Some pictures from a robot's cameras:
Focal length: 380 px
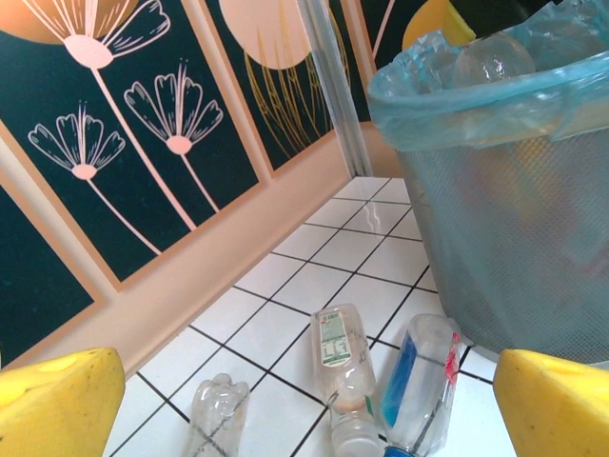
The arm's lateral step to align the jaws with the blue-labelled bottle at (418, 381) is 115 mm right.
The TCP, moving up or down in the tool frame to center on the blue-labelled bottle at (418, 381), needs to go 232 mm down.
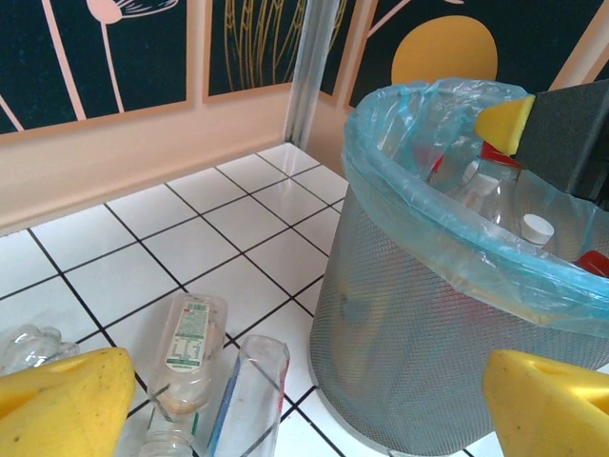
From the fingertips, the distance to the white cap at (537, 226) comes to 313 mm.
